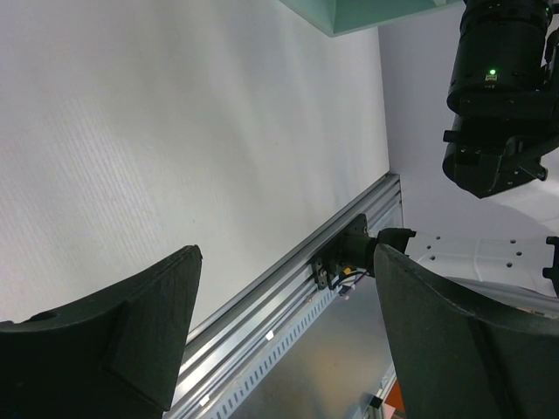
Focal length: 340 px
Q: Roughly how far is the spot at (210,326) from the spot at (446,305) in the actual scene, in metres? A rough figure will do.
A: 0.41 metres
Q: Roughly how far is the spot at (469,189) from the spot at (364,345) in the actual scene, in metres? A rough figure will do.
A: 0.63 metres
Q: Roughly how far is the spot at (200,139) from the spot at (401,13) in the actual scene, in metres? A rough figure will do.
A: 0.35 metres
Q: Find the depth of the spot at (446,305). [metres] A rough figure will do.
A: 0.08 metres
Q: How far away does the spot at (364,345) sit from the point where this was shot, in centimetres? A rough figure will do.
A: 82 centimetres
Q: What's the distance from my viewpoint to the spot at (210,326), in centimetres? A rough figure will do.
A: 44 centimetres
